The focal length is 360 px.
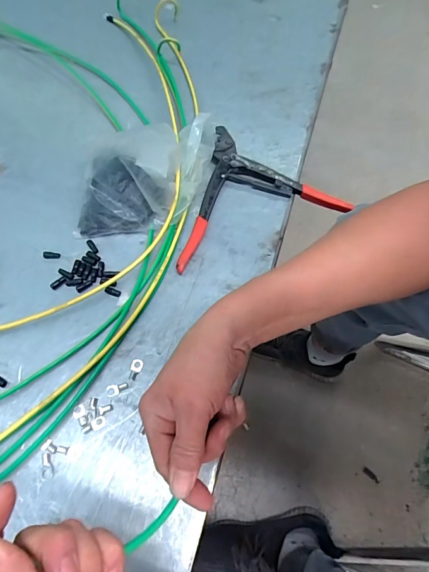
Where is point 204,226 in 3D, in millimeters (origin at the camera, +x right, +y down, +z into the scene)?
(-15, -85, 512)

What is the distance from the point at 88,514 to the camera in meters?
0.367

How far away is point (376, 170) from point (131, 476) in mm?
1119

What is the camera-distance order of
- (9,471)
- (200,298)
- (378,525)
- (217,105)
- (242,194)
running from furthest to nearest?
1. (378,525)
2. (217,105)
3. (242,194)
4. (200,298)
5. (9,471)

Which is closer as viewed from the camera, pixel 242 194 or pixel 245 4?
pixel 242 194

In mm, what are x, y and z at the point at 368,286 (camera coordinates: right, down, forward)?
(137, 1, 319)

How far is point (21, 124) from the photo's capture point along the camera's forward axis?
0.607m

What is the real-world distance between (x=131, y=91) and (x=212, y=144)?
0.836ft

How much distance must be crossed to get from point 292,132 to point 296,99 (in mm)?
90

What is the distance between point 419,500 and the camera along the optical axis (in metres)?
0.761

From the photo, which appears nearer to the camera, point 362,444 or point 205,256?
point 205,256

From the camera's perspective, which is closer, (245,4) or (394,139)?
(245,4)

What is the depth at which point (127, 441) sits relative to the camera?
1.295 ft

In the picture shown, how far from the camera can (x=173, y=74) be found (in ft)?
2.246

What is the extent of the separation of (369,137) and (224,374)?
49.23 inches

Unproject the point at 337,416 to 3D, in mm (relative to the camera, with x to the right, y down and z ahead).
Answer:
(280, 296, 819)

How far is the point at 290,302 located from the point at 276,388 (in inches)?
22.04

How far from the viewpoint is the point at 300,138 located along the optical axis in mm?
614

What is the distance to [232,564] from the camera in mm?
653

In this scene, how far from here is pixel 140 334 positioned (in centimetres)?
45.2

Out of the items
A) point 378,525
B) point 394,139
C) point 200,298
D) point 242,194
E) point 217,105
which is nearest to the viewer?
point 200,298

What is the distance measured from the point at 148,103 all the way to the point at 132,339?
419 mm

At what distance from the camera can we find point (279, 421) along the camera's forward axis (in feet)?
2.638
